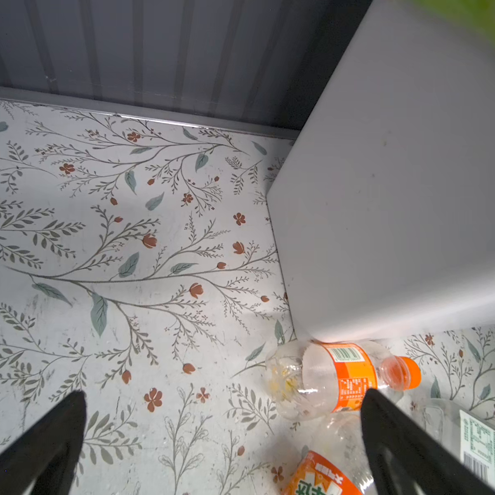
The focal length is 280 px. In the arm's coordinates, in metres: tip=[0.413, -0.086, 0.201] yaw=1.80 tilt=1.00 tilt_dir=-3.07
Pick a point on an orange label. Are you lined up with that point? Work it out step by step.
Orange label: at (319, 478)
Going straight down, the gripper lands at: (172, 413)
Error right in the image ≈ 0.112 m
Error up in the image ≈ -0.043 m
Image right, in the arm's axes = (cos(yaw), sin(yaw)) = (cos(1.80), sin(1.80)) = (-0.227, 0.974)
Image up, in the arm's axes = (-sin(yaw), cos(yaw)) = (-0.974, -0.227)
Move = error right × image right + error up × image up = 0.112 × (-0.227, 0.974) + (-0.043) × (-0.974, -0.227) = (0.016, 0.119) m
Goal = tip + move = (0.413, -0.086) + (0.016, 0.119) = (0.429, 0.033) m
Distance to move = √(0.016² + 0.119²) = 0.120 m
Lined up (within 0.02 m)? 0.120 ≥ 0.02, so no
